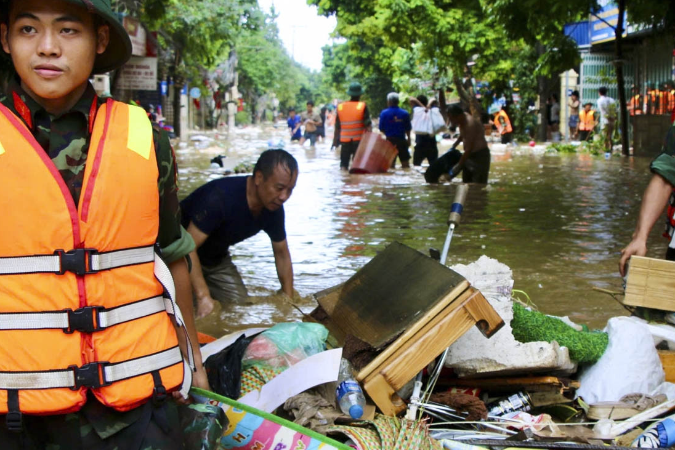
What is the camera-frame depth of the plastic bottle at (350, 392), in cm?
440.2
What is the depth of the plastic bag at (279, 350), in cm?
473.4
